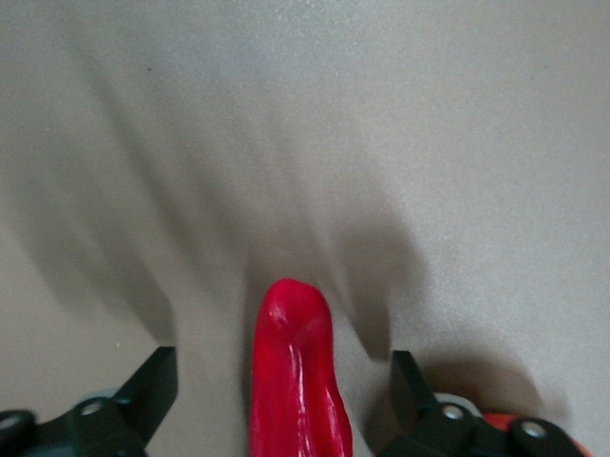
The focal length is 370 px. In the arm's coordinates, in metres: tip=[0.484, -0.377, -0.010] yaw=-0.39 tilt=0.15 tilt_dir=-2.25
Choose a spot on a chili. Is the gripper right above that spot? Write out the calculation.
Chili: at (296, 382)
Spot straight below the gripper: (284, 372)
Gap right in the image: about 0.008 m
Gap up in the image: about 0.014 m, after correcting for the viewing angle (in raw pixels, the point is below the landing spot)
Image right, in the arm's axes = (cos(yaw), sin(yaw)) = (cos(-0.39), sin(-0.39)) = (0.925, -0.380)
Image up, in the arm's axes = (-sin(yaw), cos(yaw)) = (0.380, 0.925)
Move = gap right * image right + gap up * image up = 0.008 * (0.925, -0.380) + 0.014 * (0.380, 0.925) = (0.013, 0.010) m
Goal = tip + move = (0.484, -0.377) + (0.013, 0.010) = (0.497, -0.367) m
Distance to move = sqrt(0.013^2 + 0.010^2) = 0.016 m
Lined up (within 0.02 m)? 0.016 < 0.02, so yes
